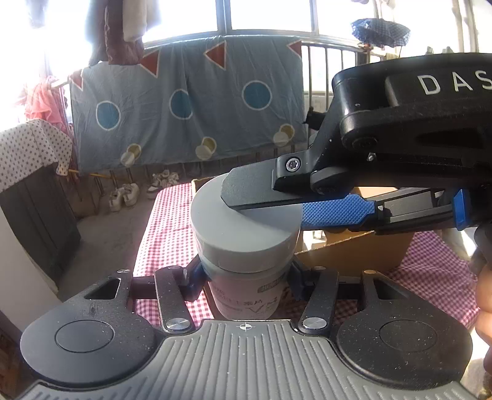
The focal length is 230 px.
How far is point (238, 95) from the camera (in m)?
1.392
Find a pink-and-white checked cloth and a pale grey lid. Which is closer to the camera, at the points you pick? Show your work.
Pink-and-white checked cloth: at (429, 270), depth ~ 26.8 cm
Pale grey lid: at (246, 241), depth ~ 8.4 cm
Depths: 8.4 < 26.8
Answer: pale grey lid
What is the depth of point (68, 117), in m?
1.212
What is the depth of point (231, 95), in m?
1.384
